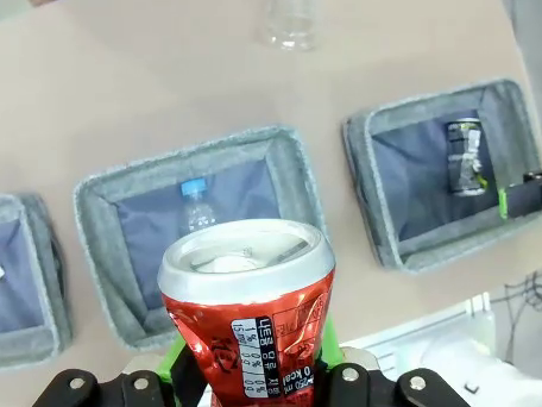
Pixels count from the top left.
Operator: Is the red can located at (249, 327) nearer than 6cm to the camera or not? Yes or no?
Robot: No.
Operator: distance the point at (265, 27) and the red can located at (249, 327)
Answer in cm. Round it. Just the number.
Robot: 57
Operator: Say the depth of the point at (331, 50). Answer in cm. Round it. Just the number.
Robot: 60
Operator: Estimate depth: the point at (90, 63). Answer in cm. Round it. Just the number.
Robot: 55
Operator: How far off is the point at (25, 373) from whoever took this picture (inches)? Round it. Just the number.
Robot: 21
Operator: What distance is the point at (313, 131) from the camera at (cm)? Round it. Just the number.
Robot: 60
